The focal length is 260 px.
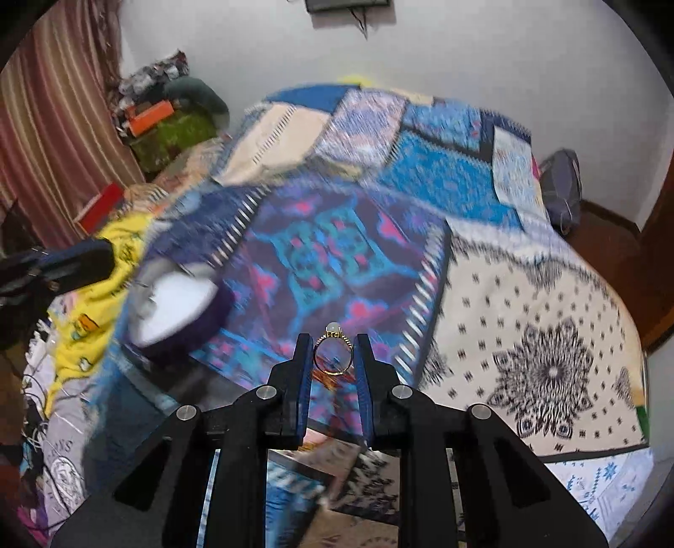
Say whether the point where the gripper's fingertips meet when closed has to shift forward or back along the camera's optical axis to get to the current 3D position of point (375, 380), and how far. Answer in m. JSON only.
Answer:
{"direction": "back", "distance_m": 0.043}

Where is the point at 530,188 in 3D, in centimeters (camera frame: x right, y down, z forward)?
(45.2, -20.2, 42.5)

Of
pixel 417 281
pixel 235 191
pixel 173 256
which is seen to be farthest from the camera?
pixel 235 191

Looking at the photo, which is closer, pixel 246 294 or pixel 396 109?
pixel 246 294

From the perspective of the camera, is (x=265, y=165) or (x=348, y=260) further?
(x=265, y=165)

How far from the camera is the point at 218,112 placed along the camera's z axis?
1368 mm

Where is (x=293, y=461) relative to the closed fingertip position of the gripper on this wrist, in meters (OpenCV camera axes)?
(-0.024, 0.086, 0.013)

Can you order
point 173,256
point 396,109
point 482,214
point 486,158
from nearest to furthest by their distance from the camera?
point 173,256
point 482,214
point 486,158
point 396,109

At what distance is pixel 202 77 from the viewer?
3.873 ft

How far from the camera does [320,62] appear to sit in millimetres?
1017

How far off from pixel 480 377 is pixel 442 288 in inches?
3.17

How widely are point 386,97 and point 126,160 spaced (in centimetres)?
172.0

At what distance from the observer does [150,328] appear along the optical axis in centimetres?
18.6

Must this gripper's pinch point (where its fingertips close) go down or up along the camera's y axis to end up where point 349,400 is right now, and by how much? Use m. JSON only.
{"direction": "down", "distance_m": 0.051}

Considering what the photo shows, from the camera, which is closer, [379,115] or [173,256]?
[173,256]

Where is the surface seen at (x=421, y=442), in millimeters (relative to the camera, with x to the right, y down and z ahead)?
(24, 43, 56)

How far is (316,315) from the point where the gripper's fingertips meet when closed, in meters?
0.08

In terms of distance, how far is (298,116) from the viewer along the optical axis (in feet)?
1.81

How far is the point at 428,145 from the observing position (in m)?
0.48

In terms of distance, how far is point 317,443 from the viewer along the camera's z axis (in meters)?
0.15

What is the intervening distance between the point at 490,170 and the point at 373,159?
265 millimetres

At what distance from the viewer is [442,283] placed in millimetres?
204

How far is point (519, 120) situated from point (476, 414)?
1504 millimetres

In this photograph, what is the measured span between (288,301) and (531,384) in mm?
207

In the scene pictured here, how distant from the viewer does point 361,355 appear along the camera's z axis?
10.1cm

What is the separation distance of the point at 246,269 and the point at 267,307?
0.05 meters

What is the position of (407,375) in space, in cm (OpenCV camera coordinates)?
(6.0, 7.3, 18.2)
